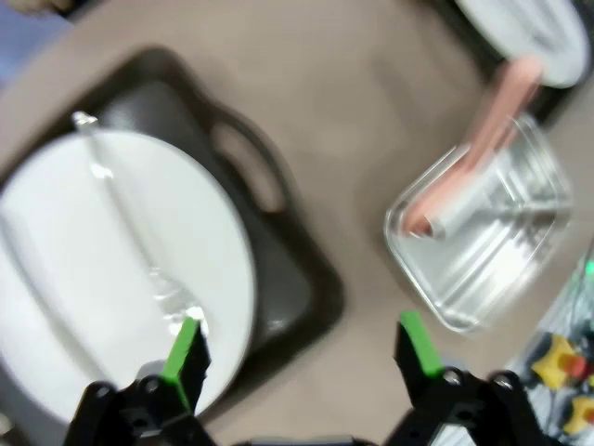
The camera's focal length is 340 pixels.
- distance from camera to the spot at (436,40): 12.0 inches.
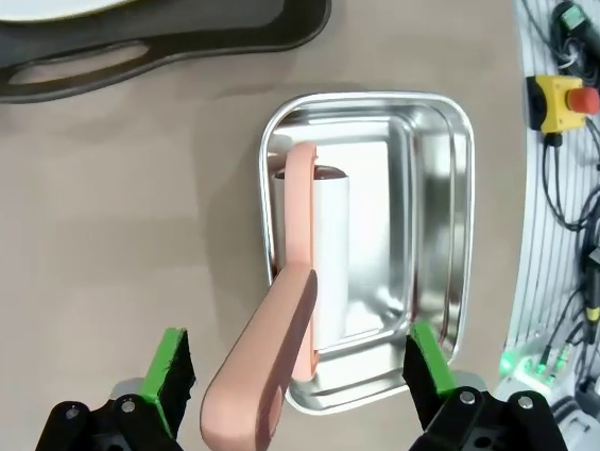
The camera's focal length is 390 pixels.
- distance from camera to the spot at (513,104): 11.1 inches.
